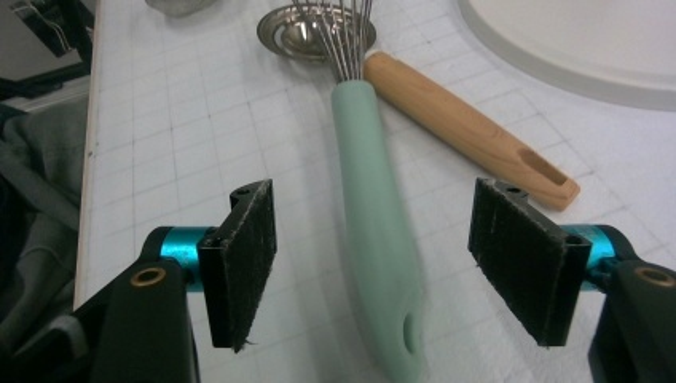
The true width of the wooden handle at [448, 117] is 19 mm.
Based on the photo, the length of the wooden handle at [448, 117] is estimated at 116 mm.
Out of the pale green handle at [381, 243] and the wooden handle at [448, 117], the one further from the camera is the wooden handle.
